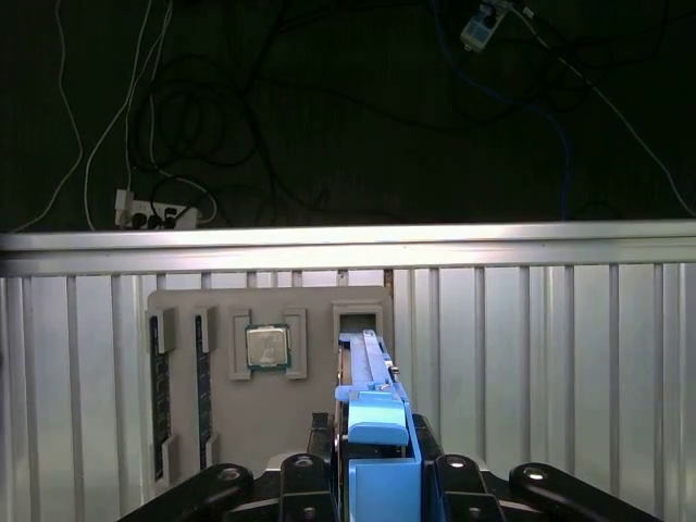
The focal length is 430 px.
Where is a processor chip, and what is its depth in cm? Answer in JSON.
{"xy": [266, 339], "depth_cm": 35.4}
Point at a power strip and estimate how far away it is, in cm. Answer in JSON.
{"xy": [134, 212], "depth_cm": 118.0}
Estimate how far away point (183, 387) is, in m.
0.364
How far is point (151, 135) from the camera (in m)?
1.191
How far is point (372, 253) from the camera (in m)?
0.373
